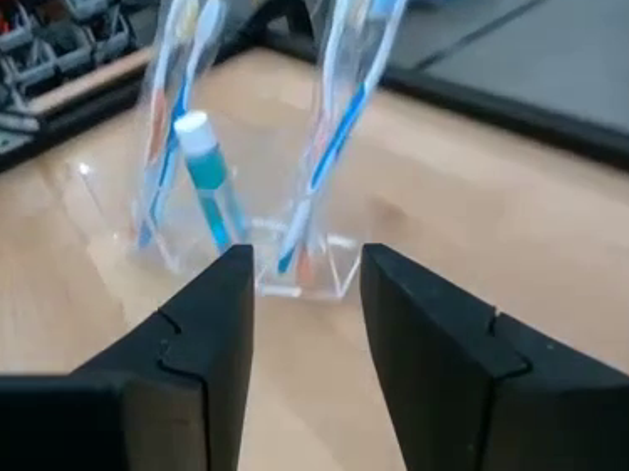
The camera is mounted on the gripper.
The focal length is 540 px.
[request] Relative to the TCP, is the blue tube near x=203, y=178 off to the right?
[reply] No
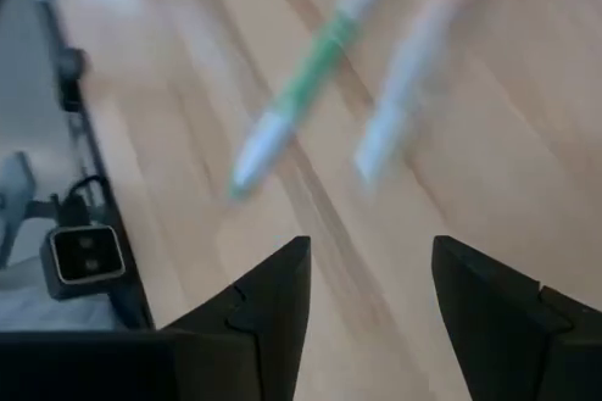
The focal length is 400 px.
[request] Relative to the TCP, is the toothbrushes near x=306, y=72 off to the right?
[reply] No
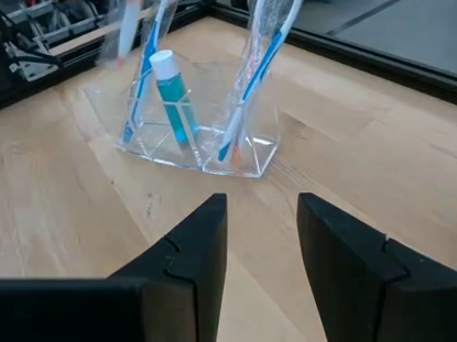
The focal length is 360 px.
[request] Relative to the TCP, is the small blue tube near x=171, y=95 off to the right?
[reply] No
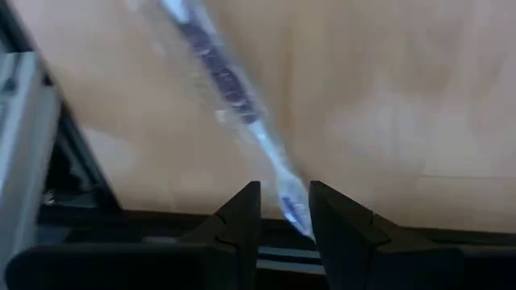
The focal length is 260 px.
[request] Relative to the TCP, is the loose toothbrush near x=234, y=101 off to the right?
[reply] No
